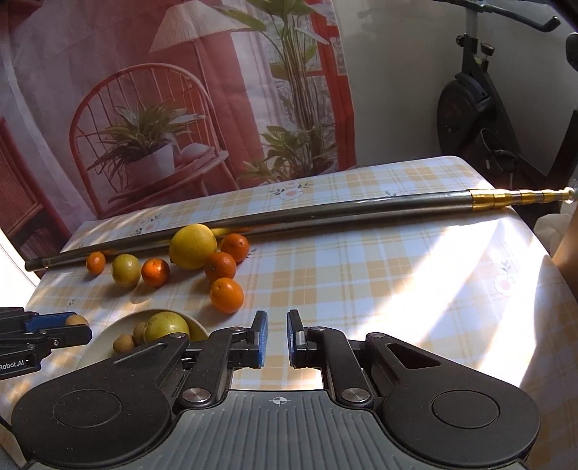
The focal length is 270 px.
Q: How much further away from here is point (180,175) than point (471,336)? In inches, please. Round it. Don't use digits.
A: Twenty-one inches.
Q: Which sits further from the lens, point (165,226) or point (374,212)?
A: Point (165,226).
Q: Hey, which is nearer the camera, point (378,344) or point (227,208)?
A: Point (378,344).
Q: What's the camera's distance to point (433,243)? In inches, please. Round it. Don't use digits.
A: Eleven inches.
